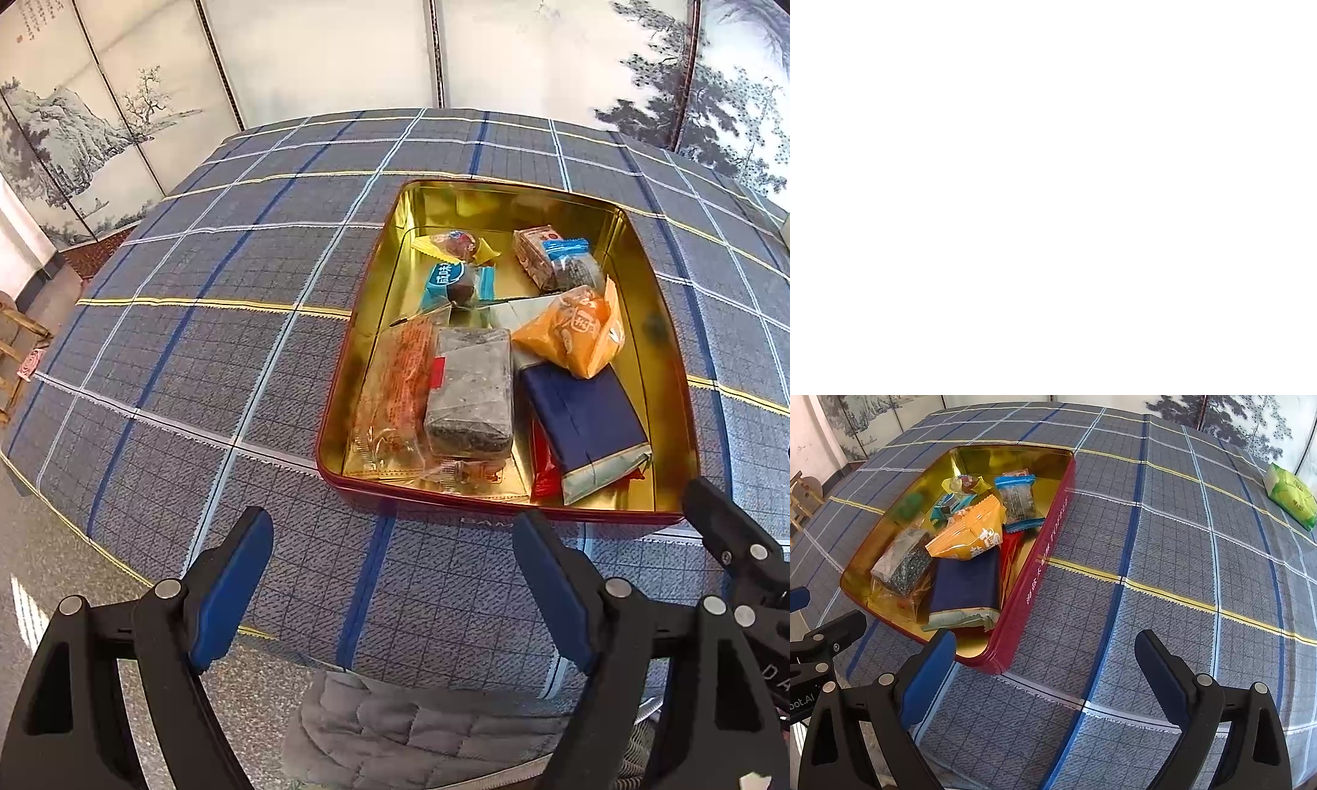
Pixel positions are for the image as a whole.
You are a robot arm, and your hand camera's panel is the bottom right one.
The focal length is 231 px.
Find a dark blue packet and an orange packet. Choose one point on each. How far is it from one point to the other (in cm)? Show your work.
Dark blue packet: pixel (965, 586), depth ≈ 16.6 cm
Orange packet: pixel (968, 535), depth ≈ 15.9 cm
Offset across the image ≈ 3.7 cm
Depth offset = 16.6 - 15.9 = 0.7 cm
Total distance = √(offset across the image² + depth offset²) = √(3.7² + 0.7²) = 3.8 cm
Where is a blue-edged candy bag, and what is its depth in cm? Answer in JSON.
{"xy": [1019, 502], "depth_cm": 21.5}
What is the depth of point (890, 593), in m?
0.165
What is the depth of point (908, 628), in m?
0.164
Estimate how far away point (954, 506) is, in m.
0.230
